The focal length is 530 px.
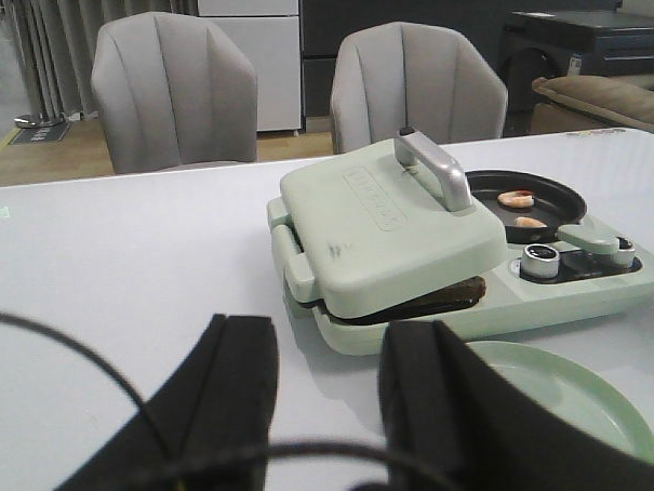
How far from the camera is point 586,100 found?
67.74 inches

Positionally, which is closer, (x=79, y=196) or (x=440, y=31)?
(x=79, y=196)

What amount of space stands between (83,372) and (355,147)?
101.2 centimetres

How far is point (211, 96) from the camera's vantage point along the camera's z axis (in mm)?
1698

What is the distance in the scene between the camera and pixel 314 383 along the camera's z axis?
0.47 metres

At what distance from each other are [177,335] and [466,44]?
1.20 metres

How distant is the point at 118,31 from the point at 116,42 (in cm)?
3.4

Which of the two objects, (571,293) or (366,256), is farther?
(571,293)

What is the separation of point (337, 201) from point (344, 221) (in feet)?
0.13

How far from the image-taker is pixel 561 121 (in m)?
1.82

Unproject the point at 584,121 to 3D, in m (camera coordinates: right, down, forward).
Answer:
(0.850, -0.409, 1.741)

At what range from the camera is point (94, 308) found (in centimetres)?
57.0

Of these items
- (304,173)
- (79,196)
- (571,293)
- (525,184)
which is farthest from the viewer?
(79,196)

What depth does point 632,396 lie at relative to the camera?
45.3cm

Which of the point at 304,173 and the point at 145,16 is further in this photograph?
the point at 145,16

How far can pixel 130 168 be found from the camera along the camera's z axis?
1.61 m

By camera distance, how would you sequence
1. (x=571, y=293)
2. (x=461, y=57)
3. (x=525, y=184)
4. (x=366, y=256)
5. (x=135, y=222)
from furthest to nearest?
(x=461, y=57), (x=135, y=222), (x=525, y=184), (x=571, y=293), (x=366, y=256)

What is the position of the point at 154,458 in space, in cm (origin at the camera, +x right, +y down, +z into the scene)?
(-2.2, 2.7, 7.0)

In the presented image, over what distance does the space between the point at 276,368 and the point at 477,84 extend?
1.42 m

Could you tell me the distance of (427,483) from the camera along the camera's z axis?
0.08 m

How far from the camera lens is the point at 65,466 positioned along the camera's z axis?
0.40m

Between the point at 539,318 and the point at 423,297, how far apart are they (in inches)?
4.68

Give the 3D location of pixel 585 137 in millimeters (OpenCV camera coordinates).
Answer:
(514, -214, 1048)
